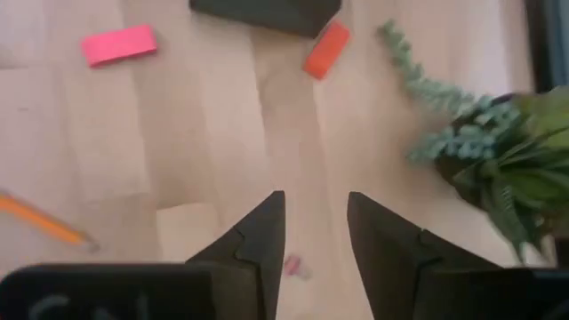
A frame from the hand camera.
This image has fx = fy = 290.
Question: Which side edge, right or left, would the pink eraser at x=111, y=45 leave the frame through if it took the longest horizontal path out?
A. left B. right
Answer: B. right

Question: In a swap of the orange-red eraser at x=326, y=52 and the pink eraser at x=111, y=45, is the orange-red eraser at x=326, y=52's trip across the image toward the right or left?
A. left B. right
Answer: A. left

